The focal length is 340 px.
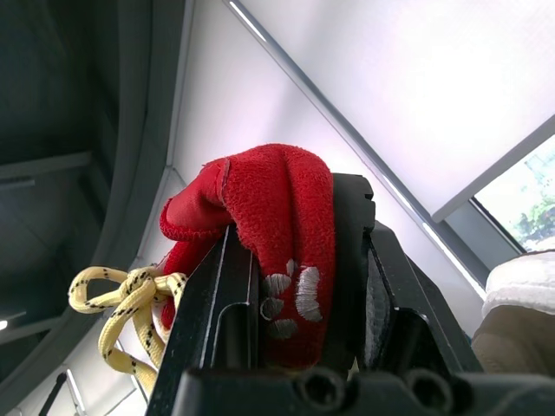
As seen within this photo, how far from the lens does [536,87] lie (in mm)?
696

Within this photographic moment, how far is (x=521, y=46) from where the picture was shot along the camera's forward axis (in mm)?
682

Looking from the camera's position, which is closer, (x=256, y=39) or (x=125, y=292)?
(x=125, y=292)

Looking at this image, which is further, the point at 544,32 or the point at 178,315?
the point at 544,32

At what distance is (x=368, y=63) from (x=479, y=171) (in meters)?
0.40

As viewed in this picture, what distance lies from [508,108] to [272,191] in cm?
87.1

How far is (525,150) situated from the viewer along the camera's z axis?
0.75m

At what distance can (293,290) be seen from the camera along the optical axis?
0.234 feet

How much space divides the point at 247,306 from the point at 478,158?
0.91m

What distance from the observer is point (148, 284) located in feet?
0.30

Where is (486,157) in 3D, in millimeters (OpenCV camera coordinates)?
(504, -118, 800)

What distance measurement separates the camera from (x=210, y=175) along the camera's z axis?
79 mm

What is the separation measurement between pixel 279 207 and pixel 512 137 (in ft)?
2.89

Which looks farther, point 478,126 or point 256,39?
point 256,39

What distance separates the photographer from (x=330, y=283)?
0.07 meters

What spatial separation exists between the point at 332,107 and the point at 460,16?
15.77 inches

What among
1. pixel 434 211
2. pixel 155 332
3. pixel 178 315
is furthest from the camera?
pixel 434 211

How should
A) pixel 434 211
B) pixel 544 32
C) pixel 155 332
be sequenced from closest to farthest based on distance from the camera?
pixel 155 332 → pixel 544 32 → pixel 434 211

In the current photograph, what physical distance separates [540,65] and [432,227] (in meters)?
0.44

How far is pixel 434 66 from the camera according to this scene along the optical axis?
80.1cm

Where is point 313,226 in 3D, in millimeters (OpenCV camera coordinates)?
(8, 4, 73)

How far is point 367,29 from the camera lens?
874mm

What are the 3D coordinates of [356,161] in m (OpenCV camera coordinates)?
(0.247, -0.138, 1.034)
